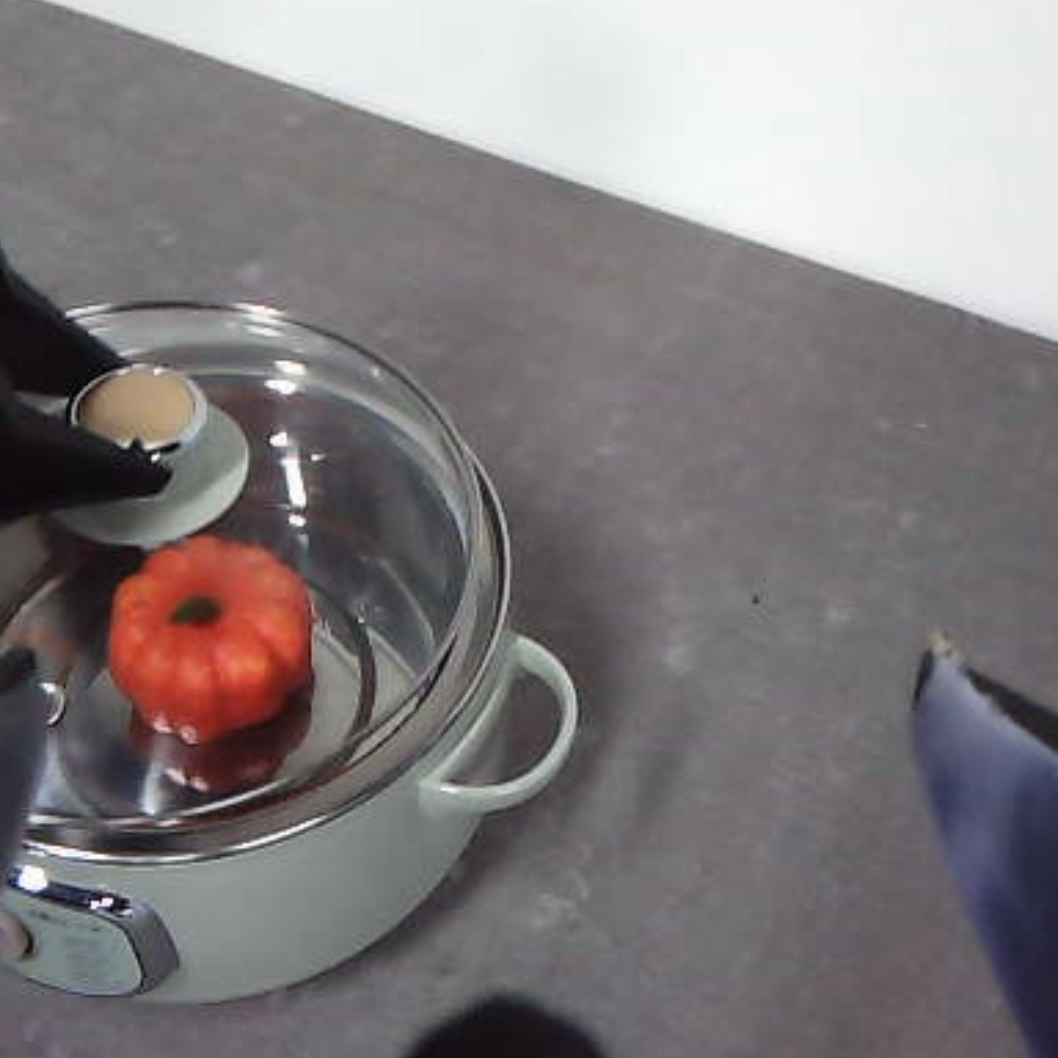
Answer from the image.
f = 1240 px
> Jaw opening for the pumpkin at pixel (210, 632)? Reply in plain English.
The width across the pumpkin at pixel (210, 632) works out to 7.8 centimetres.
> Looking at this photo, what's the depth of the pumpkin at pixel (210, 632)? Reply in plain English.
From the viewpoint of this photo, the pumpkin at pixel (210, 632) is 47.1 centimetres away.
